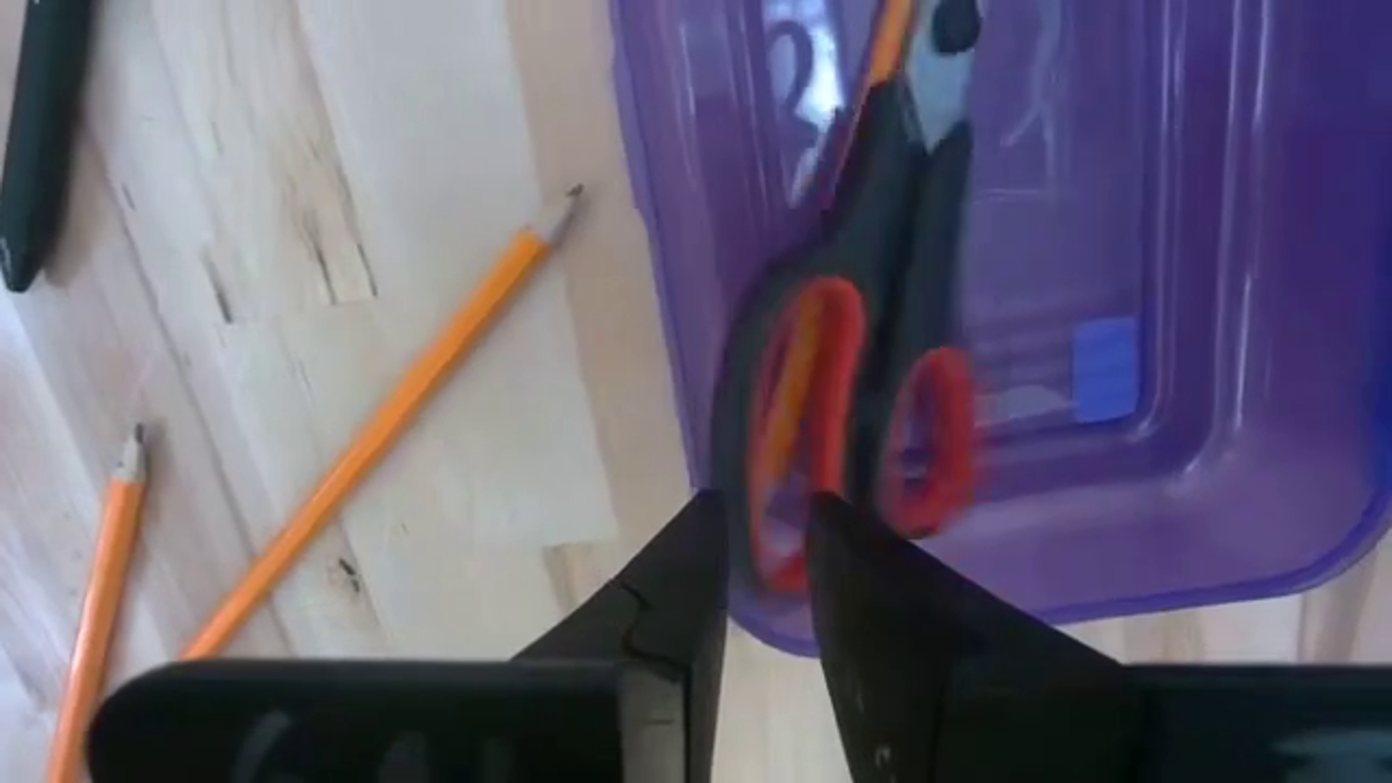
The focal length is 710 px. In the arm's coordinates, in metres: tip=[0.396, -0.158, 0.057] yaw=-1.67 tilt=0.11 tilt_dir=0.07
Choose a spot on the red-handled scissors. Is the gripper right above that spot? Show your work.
Red-handled scissors: pixel (858, 414)
Spot straight below the gripper: (755, 444)
Error right in the image ≈ 0.023 m
Error up in the image ≈ 0.003 m
Image right, in the arm's axes = (cos(yaw), sin(yaw)) = (cos(-1.67), sin(-1.67)) = (-0.099, -0.995)
Image up, in the arm's axes = (-sin(yaw), cos(yaw)) = (0.995, -0.099)
Move = error right × image right + error up × image up = 0.023 × (-0.099, -0.995) + 0.003 × (0.995, -0.099) = (0.001, -0.023) m
Target = tip + move = (0.396, -0.158) + (0.001, -0.023) = (0.397, -0.181) m
Distance to move = √(0.001² + (-0.023)²) = 0.023 m
Lined up (within 0.02 m)? 0.023 ≥ 0.02, so no
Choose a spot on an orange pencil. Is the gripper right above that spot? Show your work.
Orange pencil: pixel (890, 33)
Spot straight below the gripper: (755, 444)
Error right in the image ≈ 0.028 m
Error up in the image ≈ 0.081 m
Image right, in the arm's axes = (cos(yaw), sin(yaw)) = (cos(-1.67), sin(-1.67)) = (-0.099, -0.995)
Image up, in the arm's axes = (-sin(yaw), cos(yaw)) = (0.995, -0.099)
Move = error right × image right + error up × image up = 0.028 × (-0.099, -0.995) + 0.081 × (0.995, -0.099) = (0.078, -0.036) m
Target = tip + move = (0.396, -0.158) + (0.078, -0.036) = (0.474, -0.194) m
Distance to move = √(0.078² + (-0.036)²) = 0.086 m
Lined up (within 0.02 m)? 0.086 ≥ 0.02, so no
